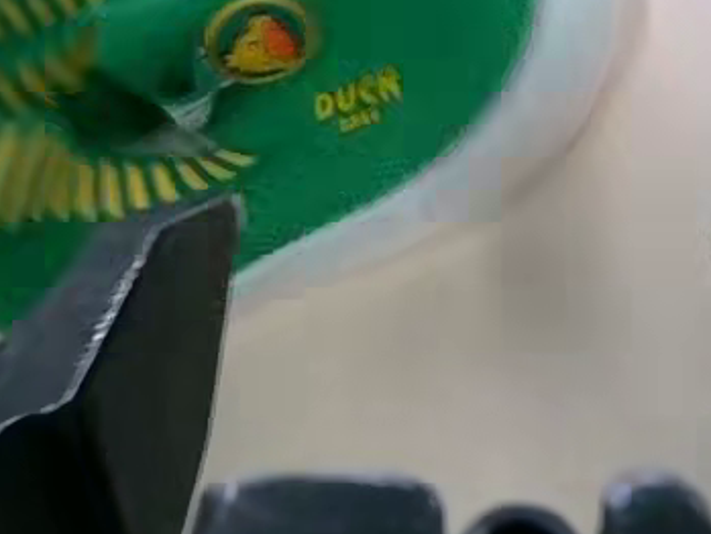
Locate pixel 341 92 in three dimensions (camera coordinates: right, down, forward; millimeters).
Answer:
(-3, -36, 162)

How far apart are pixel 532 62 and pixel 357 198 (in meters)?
0.046

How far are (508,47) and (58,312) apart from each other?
116mm

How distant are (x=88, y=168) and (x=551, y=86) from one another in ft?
0.310

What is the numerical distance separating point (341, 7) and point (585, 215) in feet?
0.210

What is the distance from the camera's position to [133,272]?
0.073 m

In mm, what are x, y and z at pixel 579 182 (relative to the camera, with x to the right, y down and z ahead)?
(44, -17, 156)

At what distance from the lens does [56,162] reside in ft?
0.542

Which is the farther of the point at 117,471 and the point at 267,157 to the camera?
the point at 267,157

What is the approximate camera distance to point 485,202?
6.38 inches

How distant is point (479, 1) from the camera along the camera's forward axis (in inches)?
6.24

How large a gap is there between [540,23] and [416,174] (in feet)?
0.132

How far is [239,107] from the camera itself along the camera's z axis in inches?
6.61

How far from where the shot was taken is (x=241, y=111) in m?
0.168

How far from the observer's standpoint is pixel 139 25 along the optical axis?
0.546 feet

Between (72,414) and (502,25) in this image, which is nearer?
(72,414)

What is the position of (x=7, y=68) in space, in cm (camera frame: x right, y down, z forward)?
(-7.1, -4.1, 16.7)

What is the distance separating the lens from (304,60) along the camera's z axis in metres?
0.162

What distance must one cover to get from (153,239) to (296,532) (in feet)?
0.114

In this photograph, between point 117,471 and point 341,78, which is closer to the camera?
point 117,471

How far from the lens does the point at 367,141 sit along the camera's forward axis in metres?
0.163
